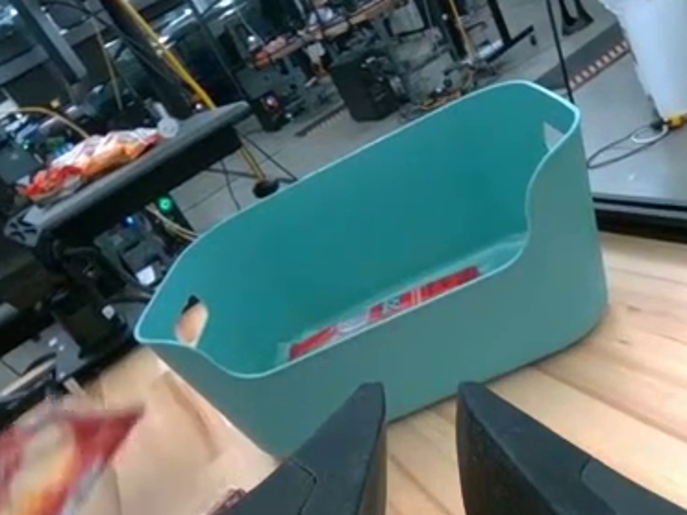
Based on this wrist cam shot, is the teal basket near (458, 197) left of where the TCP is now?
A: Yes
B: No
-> B
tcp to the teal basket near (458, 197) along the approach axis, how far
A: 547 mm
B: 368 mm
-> B
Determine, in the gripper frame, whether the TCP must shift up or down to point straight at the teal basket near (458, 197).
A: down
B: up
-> A
